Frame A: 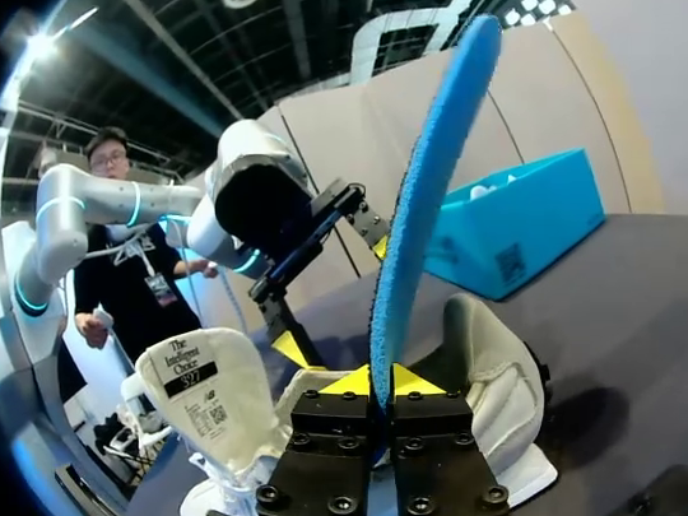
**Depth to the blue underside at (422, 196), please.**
It's about 2.7 inches away.

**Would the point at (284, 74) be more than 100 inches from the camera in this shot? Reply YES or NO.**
YES.

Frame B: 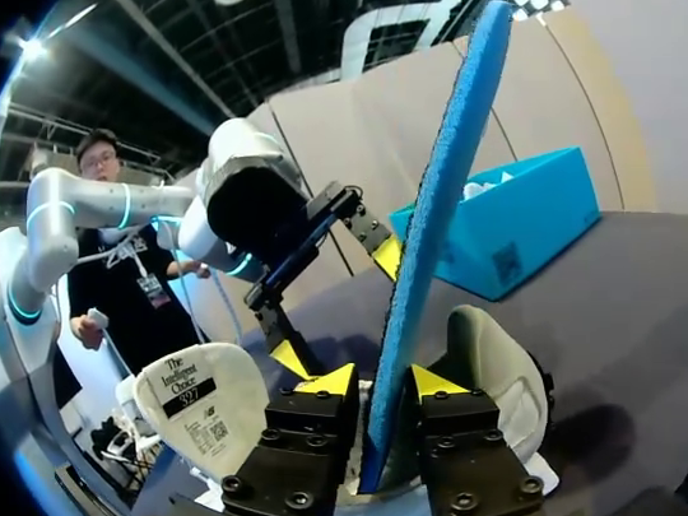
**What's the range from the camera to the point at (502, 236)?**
I'd estimate 11.9 inches.

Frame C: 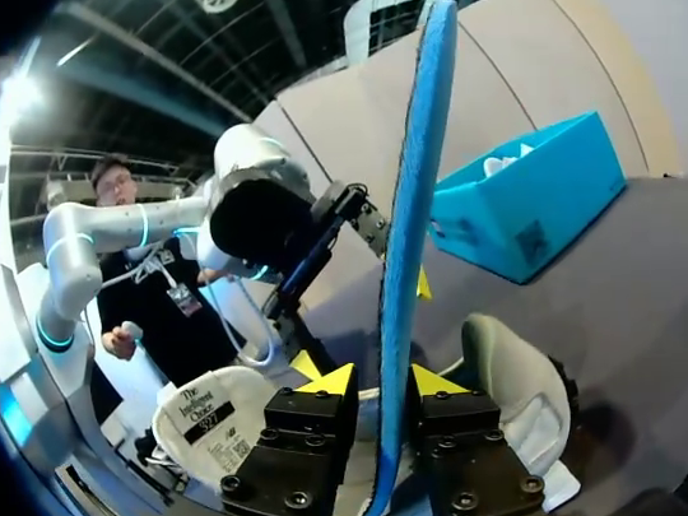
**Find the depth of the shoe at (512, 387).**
Its depth is about 3.1 inches.

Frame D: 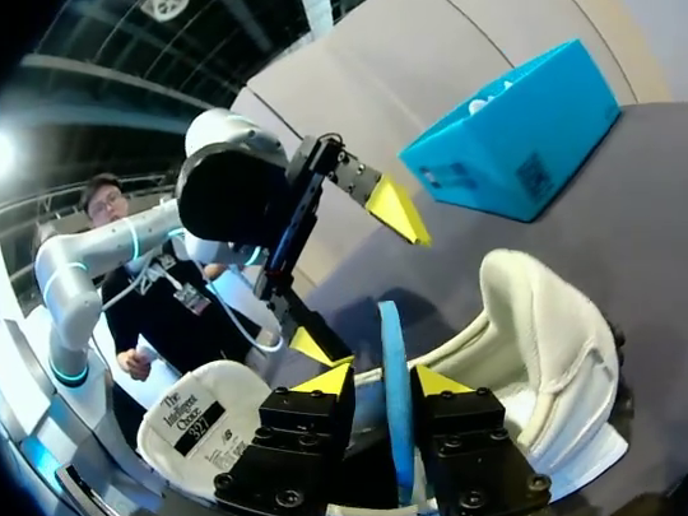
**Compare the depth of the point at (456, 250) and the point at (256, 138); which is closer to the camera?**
The point at (256, 138), by the look of it.

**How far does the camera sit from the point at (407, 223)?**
Roughly 4.9 inches from the viewpoint.

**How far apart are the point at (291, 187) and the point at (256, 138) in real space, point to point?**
approx 3.9 inches

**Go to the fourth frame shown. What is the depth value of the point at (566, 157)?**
Depth: 9.0 inches.

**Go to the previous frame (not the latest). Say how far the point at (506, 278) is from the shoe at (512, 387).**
Approximately 11.4 inches.

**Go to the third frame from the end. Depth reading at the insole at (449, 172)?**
Looks like 2.4 inches.

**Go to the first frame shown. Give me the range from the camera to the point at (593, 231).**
The point at (593, 231) sits about 12.2 inches away.

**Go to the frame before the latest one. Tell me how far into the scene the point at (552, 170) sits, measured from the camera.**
Its depth is about 10.0 inches.

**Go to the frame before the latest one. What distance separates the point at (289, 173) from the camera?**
Roughly 10.7 inches.

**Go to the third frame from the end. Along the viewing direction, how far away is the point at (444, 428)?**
The depth is 2.5 inches.

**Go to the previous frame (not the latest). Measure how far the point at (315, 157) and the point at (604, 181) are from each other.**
They're about 59.9 inches apart.

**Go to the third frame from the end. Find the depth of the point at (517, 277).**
About 12.2 inches.

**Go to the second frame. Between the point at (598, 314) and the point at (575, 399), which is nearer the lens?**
the point at (575, 399)

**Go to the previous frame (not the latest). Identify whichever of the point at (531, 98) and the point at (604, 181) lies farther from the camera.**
The point at (531, 98) is the farther one.

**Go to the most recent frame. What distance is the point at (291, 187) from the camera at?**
The depth is 7.3 inches.

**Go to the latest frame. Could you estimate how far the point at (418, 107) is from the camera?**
It's 59.3 inches away.

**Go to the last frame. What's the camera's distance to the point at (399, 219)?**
It's about 5.1 inches away.

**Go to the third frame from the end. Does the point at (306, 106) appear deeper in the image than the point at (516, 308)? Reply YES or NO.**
YES.

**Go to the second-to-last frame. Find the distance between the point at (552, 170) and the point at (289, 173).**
~12.7 inches

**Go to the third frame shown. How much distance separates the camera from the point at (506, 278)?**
The camera is 12.6 inches from the point at (506, 278).

